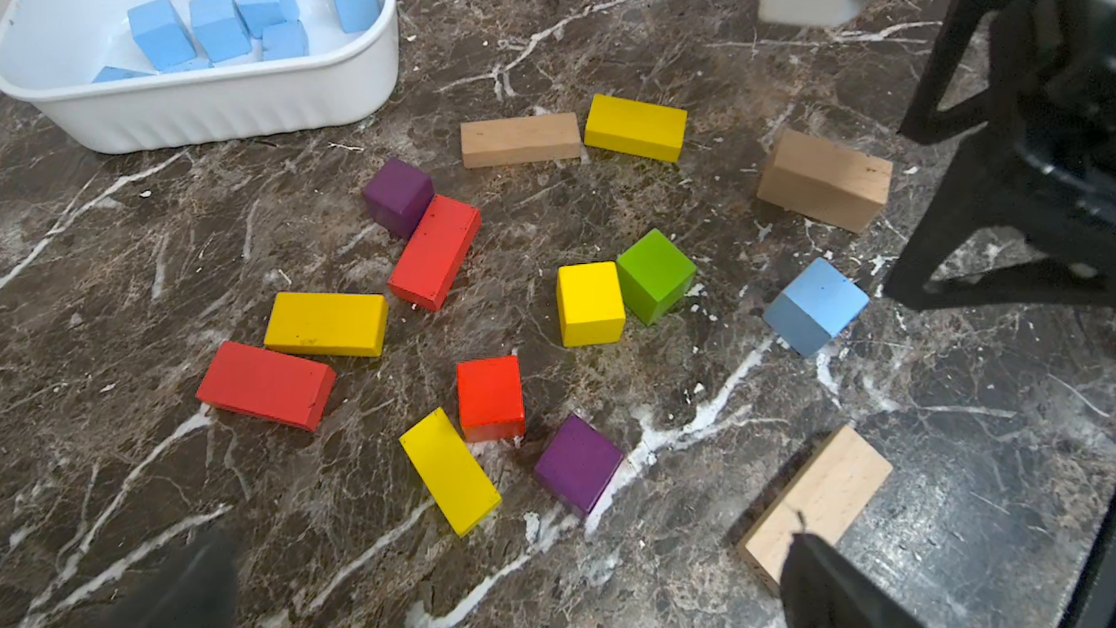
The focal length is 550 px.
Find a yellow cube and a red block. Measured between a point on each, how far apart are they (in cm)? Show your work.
Yellow cube: pixel (589, 283), depth: about 27.7 cm
Red block: pixel (258, 382), depth: about 27.5 cm
Gap across the image: about 17.3 cm
Depth gap = 27.7 - 27.5 = 0.2 cm
Distance = sqrt(gap across the image^2 + depth gap^2) = sqrt(17.3^2 + 0.2^2) = 17.3 cm
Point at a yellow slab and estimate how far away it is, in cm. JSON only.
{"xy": [464, 494], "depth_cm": 24.8}
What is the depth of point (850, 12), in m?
0.174
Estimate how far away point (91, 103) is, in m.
0.319
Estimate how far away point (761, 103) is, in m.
0.369
